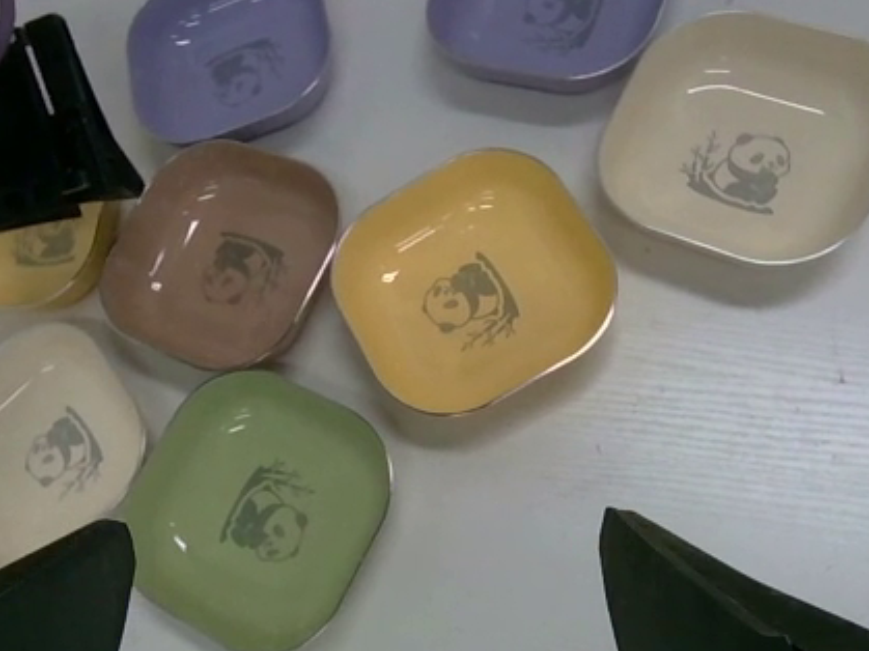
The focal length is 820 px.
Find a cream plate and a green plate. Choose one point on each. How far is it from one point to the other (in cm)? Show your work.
Cream plate: pixel (755, 129), depth ≈ 46.3 cm
Green plate: pixel (254, 508), depth ≈ 47.6 cm
Difference across the image ≈ 36.0 cm
Depth difference = 47.6 − 46.3 = 1.3 cm
Straight-line distance = √(difference across the image² + depth difference²) = √(36.0² + 1.3²) = 36.0 cm
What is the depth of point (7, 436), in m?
0.540
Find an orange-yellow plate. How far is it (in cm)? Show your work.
Pixel: (475, 276)
Edges: (359, 345), (584, 220)
Apparent size = √((584 − 359)² + (345 − 220)²) = 257 px
Real size ≈ 14.1 cm
Depth = focal length × real size ÷ apparent size = 820 × 14.1 ÷ 257 = 45.0 cm
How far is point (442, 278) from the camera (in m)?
0.488
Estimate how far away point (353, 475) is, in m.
0.460
